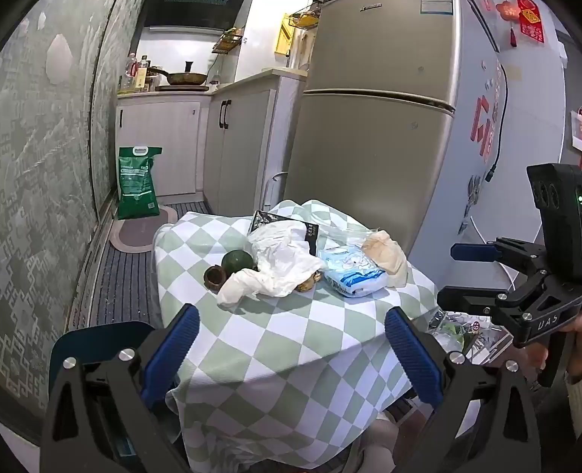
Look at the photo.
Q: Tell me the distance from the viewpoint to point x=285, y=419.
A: Maybe 12.8 centimetres.
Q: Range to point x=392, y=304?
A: It's about 20.1 centimetres away.
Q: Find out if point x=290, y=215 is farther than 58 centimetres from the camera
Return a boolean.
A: False
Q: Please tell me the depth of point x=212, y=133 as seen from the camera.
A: Maybe 112.7 centimetres.
